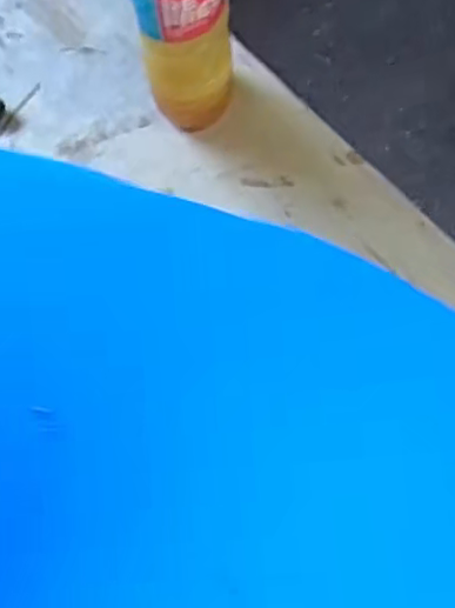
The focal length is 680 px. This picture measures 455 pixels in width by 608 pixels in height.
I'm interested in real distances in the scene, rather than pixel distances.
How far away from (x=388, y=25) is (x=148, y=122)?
72.9cm

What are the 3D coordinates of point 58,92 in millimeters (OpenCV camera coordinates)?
(-163, -197, 688)

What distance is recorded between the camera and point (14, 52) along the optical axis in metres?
0.700

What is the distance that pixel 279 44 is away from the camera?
1.221 meters

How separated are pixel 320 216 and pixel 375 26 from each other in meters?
0.735

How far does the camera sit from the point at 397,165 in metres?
1.204

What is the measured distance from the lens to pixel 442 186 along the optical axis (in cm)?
118.9

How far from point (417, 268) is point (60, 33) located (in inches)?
16.10

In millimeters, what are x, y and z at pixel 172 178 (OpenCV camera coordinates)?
(-52, -112, 657)

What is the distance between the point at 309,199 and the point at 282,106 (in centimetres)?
9.4

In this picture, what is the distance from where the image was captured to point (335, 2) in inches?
48.97

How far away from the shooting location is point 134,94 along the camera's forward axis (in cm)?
68.2

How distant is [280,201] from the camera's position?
648 millimetres

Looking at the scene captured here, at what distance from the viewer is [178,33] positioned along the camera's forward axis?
53.7 cm

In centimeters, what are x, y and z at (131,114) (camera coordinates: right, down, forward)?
(-9.2, -17.4, 67.9)

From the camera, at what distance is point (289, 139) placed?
2.167 ft

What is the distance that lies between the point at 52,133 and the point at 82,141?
35 millimetres

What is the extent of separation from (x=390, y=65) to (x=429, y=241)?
70.7 centimetres
